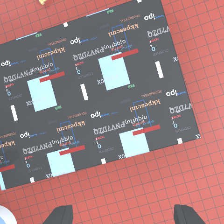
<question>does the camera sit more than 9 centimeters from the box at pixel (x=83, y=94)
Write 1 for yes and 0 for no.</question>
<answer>1</answer>
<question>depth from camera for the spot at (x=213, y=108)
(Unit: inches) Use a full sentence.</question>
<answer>The camera is separated from the spot at (x=213, y=108) by 8.8 inches.</answer>
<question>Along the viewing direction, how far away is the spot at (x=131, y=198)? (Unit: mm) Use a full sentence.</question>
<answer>Looking through the camera, the spot at (x=131, y=198) is about 234 millimeters away.</answer>
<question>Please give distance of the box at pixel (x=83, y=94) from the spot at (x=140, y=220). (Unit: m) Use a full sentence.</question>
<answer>The spot at (x=140, y=220) lies at a distance from the box at pixel (x=83, y=94) of about 0.120 meters.</answer>
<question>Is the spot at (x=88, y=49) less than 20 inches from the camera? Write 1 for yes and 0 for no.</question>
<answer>1</answer>
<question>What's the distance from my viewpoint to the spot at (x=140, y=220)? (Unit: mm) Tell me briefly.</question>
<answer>The depth of the spot at (x=140, y=220) is 233 millimeters.</answer>
